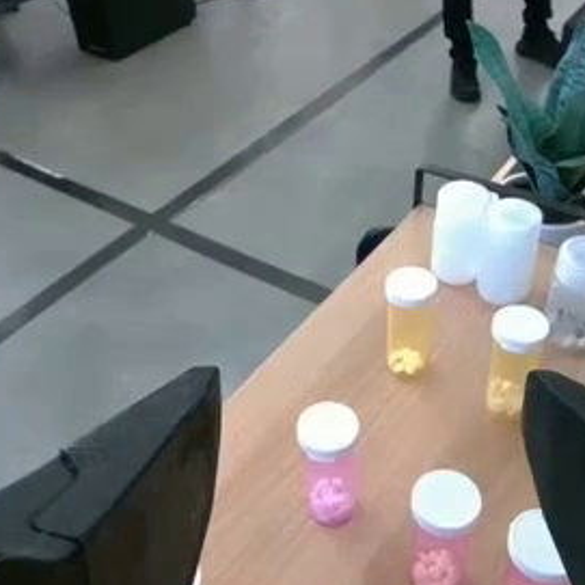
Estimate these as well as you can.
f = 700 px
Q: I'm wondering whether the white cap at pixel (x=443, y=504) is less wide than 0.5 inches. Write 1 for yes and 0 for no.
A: 0
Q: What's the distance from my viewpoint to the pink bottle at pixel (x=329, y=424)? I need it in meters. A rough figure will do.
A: The camera is 0.30 meters from the pink bottle at pixel (x=329, y=424).
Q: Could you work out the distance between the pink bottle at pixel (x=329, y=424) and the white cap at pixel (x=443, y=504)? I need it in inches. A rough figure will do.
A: Around 2 inches.
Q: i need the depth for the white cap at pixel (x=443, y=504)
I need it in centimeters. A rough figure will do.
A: Somewhere near 26 centimeters.
